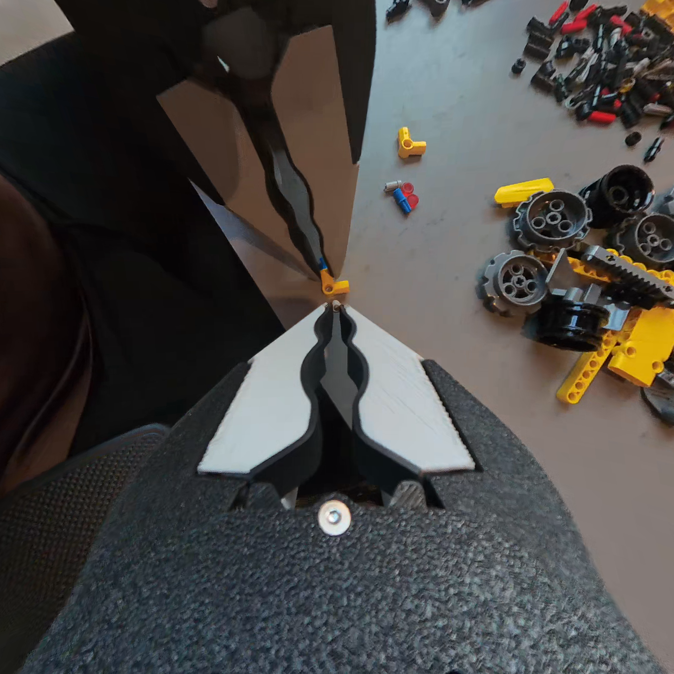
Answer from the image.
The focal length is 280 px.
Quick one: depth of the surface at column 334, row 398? 0.169m
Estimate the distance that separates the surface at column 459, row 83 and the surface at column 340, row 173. 0.147m
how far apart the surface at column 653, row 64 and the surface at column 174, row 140 0.293m
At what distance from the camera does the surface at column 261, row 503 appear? 0.057m
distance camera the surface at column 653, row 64 0.181m
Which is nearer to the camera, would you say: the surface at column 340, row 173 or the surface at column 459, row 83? The surface at column 340, row 173
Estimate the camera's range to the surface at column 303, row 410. 0.078m
